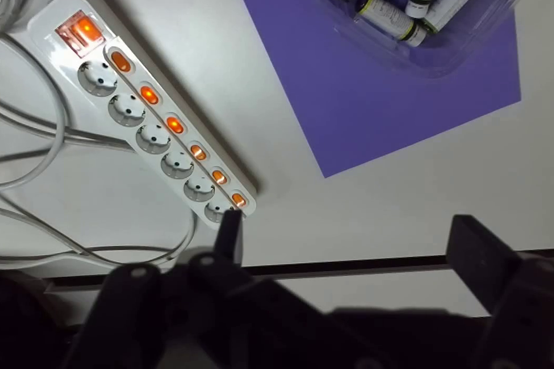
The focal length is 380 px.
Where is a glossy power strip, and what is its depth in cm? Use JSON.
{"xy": [78, 34], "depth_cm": 37.4}
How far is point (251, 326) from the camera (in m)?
0.091
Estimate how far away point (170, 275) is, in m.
0.115
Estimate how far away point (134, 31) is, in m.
0.412
